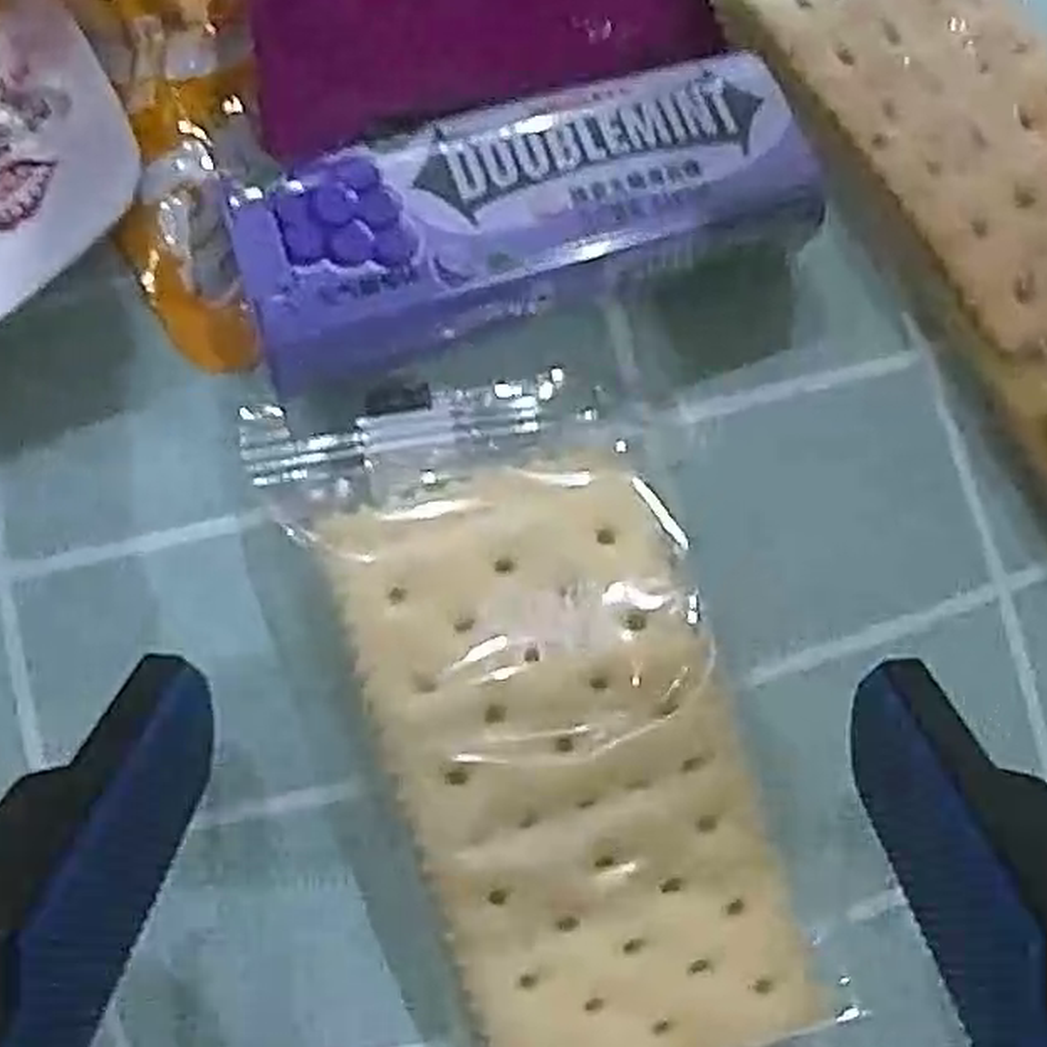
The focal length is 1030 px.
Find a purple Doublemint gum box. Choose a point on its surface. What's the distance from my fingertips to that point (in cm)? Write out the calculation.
Where the fingertips would meet: at (519, 663), depth ~ 13.1 cm
Purple Doublemint gum box: at (527, 215), depth ~ 12.6 cm
Ahead = object depth - fingertip depth = 12.6 - 13.1 = -0.5 cm
Right of the fingertips ~ 0.1 cm
Down from the fingertips ~ -5.7 cm
Total distance = sqrt(ahead**2 + right**2 + down**2) = sqrt((-0.5)**2 + 0.1**2 + (-5.7)**2) = 5.7 cm
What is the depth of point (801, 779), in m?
0.14
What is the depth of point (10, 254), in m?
0.13
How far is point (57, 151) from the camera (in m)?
0.13
